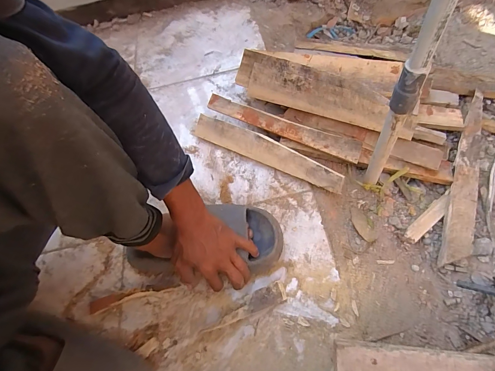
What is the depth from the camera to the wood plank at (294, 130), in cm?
61.6
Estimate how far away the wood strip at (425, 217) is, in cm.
56.7
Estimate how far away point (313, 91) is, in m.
0.595
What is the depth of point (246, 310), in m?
0.463
